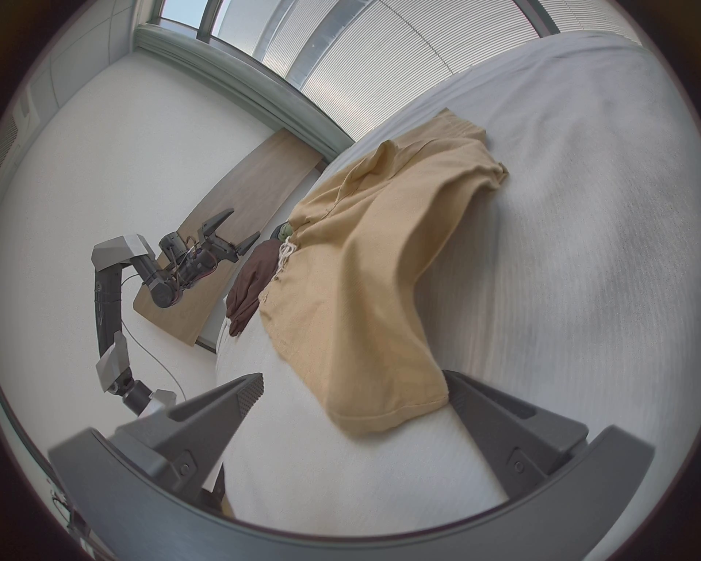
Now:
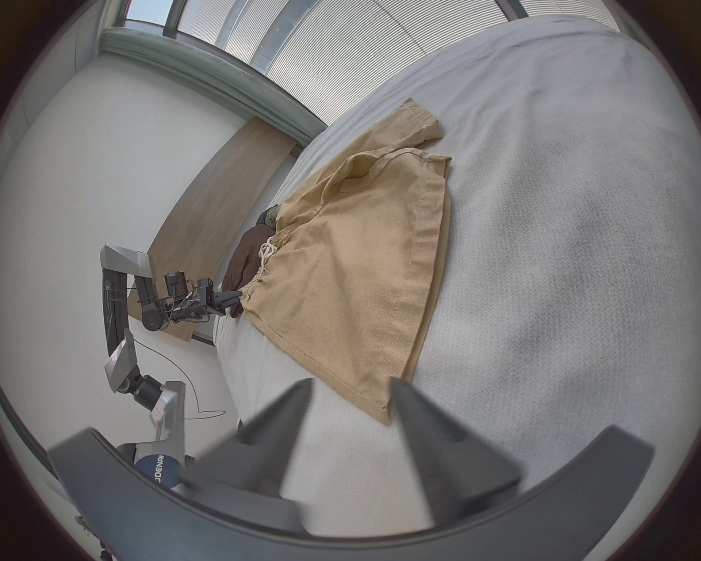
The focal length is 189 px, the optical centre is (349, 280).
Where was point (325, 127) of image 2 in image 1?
[353, 143]
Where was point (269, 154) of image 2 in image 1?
[294, 166]
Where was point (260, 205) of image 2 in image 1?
[279, 218]
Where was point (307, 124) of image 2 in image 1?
[335, 140]
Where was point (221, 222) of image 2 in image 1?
[238, 230]
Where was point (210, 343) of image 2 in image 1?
[213, 351]
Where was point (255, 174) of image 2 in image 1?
[278, 186]
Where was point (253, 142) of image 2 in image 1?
[279, 153]
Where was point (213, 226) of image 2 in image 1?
[230, 234]
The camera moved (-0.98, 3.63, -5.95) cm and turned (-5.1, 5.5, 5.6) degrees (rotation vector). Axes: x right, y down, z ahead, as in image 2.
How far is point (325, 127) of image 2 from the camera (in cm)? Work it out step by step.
In image 1: (353, 143)
Lens distortion: too large to triangulate
Depth ≈ 109.4 cm
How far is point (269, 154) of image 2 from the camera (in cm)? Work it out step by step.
In image 1: (294, 166)
Lens distortion: too large to triangulate
Depth ≈ 109.5 cm
